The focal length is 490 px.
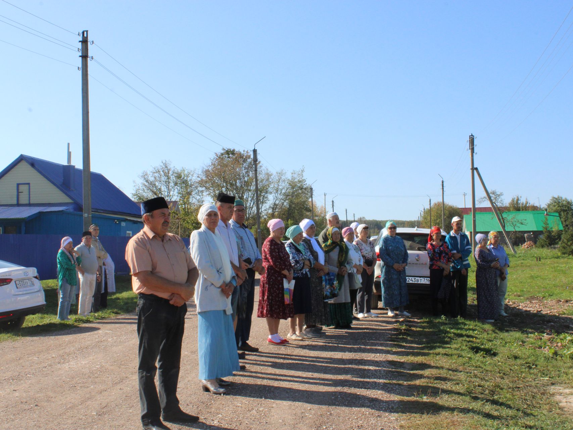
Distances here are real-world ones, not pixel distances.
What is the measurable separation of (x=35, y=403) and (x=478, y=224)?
222ft

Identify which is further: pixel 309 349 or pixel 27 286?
pixel 27 286

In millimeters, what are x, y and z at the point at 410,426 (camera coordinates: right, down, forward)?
(1000, 1711, 4006)

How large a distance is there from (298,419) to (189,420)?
92 centimetres

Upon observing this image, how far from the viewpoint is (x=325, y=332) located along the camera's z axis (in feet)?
27.3

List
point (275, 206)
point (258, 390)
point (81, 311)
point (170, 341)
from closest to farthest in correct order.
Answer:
point (170, 341)
point (258, 390)
point (81, 311)
point (275, 206)

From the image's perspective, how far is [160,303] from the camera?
409 centimetres

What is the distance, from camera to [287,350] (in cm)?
690

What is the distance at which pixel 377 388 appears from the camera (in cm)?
508

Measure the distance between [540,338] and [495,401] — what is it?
3.58 metres

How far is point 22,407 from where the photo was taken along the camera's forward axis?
14.7ft

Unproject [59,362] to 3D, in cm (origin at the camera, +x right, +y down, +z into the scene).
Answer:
(-291, 189, 621)

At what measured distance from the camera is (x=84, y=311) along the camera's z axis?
10283 mm

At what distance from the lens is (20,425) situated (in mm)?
4026

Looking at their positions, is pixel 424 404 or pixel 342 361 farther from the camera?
pixel 342 361

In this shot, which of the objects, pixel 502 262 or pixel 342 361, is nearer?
pixel 342 361

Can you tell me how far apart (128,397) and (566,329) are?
7500mm

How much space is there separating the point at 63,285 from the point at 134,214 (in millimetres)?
23130

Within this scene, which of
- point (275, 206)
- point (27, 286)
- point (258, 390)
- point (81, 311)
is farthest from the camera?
point (275, 206)

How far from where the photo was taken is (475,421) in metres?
4.07

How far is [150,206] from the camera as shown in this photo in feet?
13.9

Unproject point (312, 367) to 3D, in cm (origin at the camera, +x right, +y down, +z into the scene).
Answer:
(31, 184, 594)

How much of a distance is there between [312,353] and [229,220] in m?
2.14
